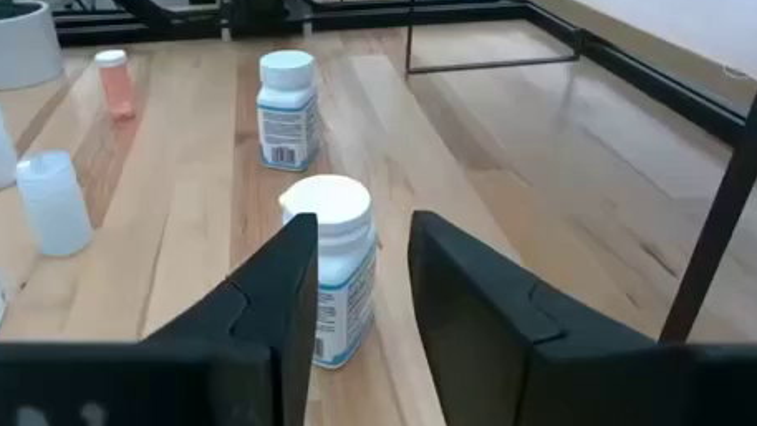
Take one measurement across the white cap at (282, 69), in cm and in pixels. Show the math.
Actual size: about 3.8 cm
Edge pixels: (260, 69), (313, 69)
Apparent size = 313 - 260 = 53 px
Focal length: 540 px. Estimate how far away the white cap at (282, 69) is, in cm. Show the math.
Depth = focal length * actual size / apparent size = 540 * 3.8 / 53 = 38.7 cm
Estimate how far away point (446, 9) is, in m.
0.759
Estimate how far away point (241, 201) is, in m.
0.376
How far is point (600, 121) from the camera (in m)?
0.473
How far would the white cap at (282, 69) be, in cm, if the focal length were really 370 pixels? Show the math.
Depth = focal length * actual size / apparent size = 370 * 3.8 / 53 = 26.5 cm
